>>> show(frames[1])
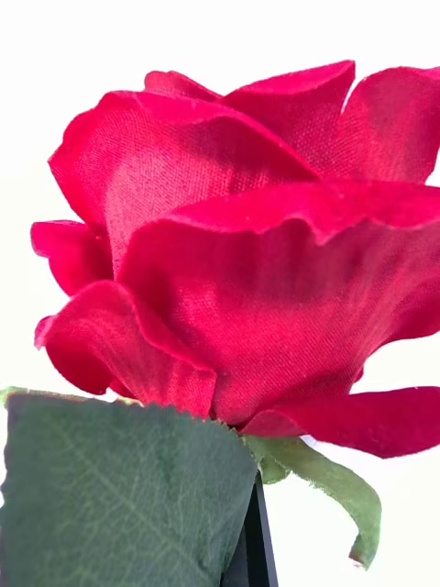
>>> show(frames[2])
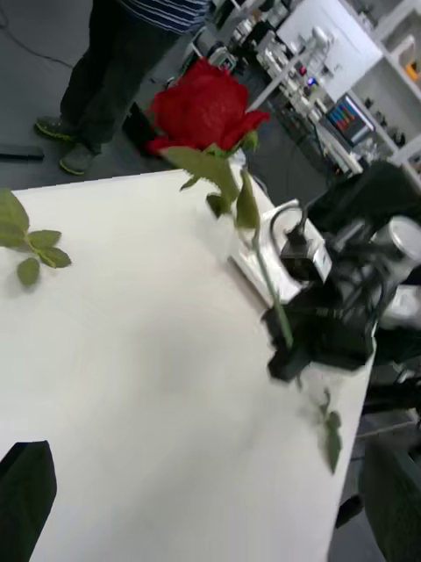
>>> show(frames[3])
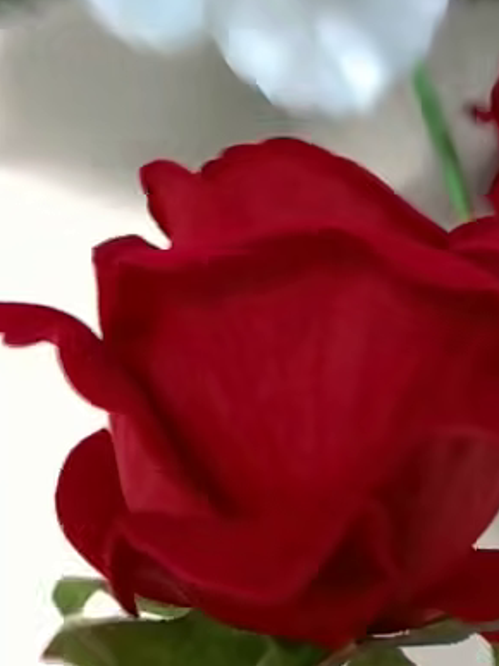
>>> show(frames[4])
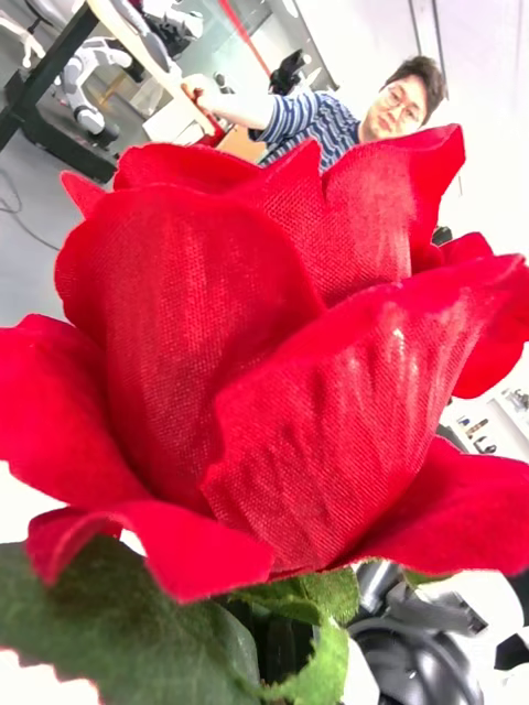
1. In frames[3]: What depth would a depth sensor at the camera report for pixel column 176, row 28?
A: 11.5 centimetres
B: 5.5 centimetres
A
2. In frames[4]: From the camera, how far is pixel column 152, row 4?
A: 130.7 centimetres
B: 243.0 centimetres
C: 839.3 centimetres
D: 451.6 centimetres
B
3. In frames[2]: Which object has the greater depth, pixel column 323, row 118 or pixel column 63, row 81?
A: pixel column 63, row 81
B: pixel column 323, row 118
B
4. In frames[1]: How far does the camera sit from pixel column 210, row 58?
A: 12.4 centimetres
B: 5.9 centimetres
A
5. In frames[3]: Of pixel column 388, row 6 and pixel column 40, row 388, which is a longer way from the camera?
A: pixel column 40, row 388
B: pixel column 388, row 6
A
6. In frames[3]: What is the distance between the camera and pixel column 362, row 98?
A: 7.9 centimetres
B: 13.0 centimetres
B
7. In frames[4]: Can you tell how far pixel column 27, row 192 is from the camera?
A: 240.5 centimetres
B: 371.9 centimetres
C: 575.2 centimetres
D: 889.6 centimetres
A
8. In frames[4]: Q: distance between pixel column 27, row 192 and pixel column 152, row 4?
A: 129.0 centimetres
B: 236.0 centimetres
A
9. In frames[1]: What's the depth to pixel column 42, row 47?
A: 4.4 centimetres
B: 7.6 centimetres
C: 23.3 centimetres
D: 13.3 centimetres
D
